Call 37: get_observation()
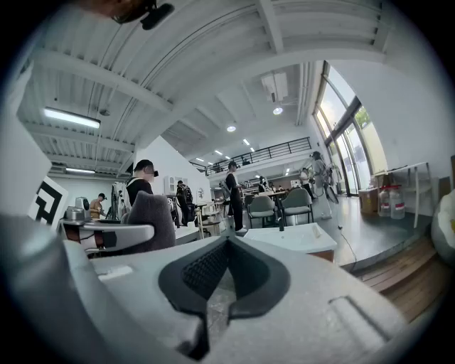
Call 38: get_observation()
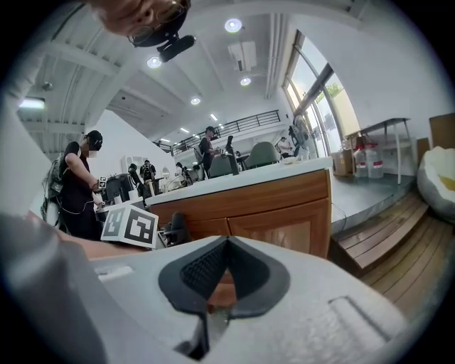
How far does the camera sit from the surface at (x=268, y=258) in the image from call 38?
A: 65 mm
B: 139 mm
A
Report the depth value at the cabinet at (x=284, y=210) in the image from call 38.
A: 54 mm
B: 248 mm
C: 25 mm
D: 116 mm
B
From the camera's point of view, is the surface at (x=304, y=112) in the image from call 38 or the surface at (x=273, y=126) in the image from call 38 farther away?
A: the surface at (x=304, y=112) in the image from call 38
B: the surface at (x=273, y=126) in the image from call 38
B
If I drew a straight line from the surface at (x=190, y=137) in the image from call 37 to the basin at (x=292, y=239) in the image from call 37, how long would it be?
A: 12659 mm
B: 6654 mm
B
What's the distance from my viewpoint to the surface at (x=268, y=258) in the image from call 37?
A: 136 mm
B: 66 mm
B
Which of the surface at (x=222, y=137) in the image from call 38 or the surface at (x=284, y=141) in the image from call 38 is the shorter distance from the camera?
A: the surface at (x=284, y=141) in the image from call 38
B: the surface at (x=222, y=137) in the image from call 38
A
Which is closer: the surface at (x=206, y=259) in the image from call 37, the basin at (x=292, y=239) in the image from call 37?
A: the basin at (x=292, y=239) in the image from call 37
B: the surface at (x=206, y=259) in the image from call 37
B
